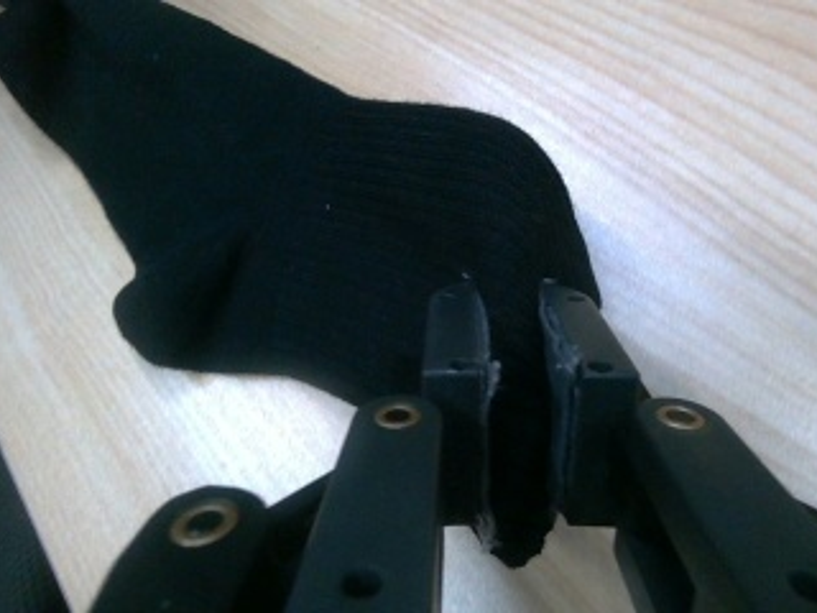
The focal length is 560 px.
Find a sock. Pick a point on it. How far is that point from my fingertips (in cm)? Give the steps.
Where the fingertips would meet: at (494, 338), depth: about 11.2 cm
Sock: at (307, 203), depth: about 15.9 cm
Forward = object depth - fingertip depth = 15.9 - 11.2 = 4.7 cm
Right of the fingertips: about -5.0 cm
Down from the fingertips: about -3.6 cm
Total distance = sqrt(forward^2 + right^2 + down^2) = sqrt(4.7^2 + (-5.0)^2 + (-3.6)^2) = 7.7 cm
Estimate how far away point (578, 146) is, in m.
0.159
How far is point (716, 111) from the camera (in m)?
0.155
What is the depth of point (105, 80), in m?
0.205
